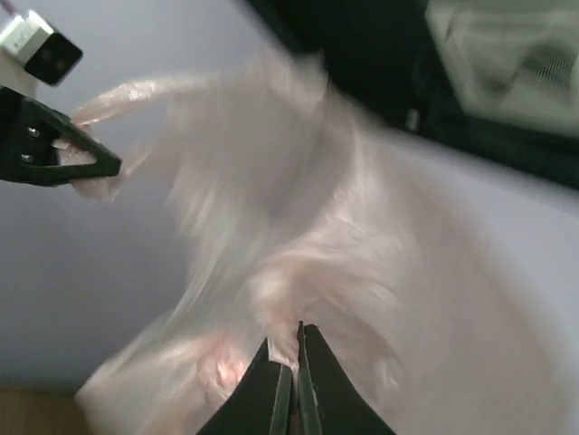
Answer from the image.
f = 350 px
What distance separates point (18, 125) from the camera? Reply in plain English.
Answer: Close to 267 millimetres.
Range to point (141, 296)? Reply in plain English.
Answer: Estimated at 913 millimetres.
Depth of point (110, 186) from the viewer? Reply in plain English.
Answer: Its depth is about 301 millimetres.
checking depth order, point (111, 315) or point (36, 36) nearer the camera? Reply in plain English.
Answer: That would be point (36, 36).
